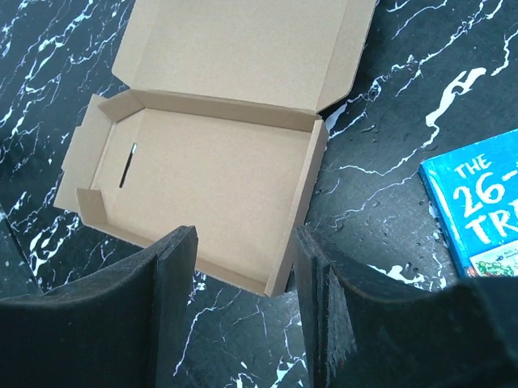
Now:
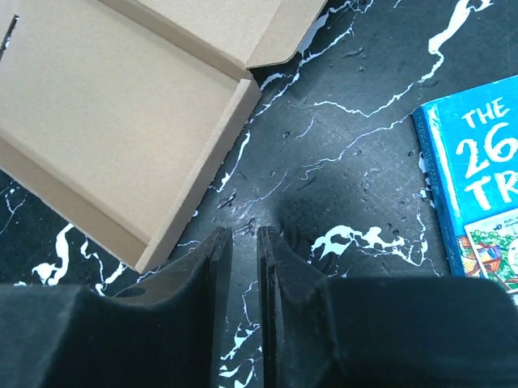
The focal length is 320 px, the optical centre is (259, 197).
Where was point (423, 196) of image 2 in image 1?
[436, 237]
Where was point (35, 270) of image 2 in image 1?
hidden
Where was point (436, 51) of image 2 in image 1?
[432, 124]
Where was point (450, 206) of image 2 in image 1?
[455, 241]
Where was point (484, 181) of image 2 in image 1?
[481, 219]
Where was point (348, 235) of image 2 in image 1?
hidden
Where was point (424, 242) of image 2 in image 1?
[442, 278]
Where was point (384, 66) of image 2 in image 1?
[393, 137]
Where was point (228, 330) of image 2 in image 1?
[271, 363]
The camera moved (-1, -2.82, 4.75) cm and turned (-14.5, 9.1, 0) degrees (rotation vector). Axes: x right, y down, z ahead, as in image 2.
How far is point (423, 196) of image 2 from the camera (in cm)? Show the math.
In image 1: (436, 237)
Lens distortion: small
Without the rotation = (436, 237) rotated by (14.5, -9.1, 0) degrees = (374, 155)
Disparity in x = 374 - 423 = -49 px
Pixels from centre = 374 - 259 = 115 px
Depth = (focal length · move right - pixels from centre · move ahead) / disparity = (320 · (-1) - 115 · 4.75) / (-49) = (-320 - 546.25) / (-49) = -866.25 / (-49) = 17.7 cm
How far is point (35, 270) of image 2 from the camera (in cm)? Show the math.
In image 1: hidden, so can't triangulate
Depth by eye ≈ 25.2 cm
